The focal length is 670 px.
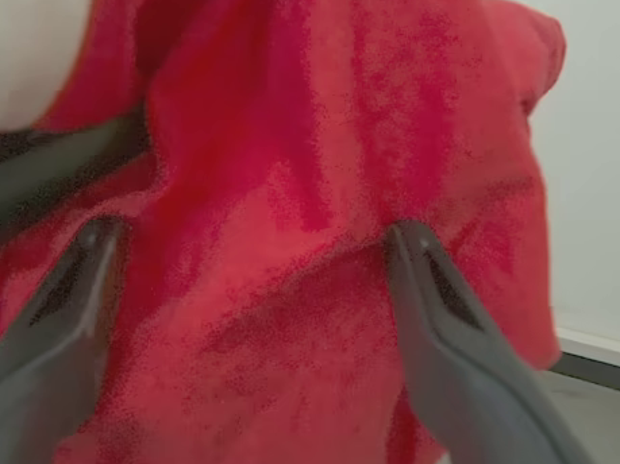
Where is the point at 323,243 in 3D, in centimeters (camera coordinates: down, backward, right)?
(0.2, -10.5, 0.2)

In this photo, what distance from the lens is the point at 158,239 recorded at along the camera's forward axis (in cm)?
10.8

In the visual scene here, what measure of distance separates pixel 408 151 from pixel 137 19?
4.8 cm

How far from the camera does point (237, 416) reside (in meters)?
0.11

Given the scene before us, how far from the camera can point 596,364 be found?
828 millimetres

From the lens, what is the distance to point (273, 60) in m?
0.11

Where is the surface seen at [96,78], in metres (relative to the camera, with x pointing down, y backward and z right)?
(-0.023, -0.096, -0.032)

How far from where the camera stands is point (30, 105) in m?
0.09

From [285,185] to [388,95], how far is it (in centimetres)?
2.3

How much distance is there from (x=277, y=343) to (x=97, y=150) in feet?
0.14

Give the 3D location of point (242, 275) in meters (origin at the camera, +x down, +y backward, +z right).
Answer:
(0.007, -0.104, -0.011)

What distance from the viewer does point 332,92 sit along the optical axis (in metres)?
0.10

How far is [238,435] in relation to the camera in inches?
4.28

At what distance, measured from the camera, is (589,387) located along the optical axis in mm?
821

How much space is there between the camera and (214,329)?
102 millimetres
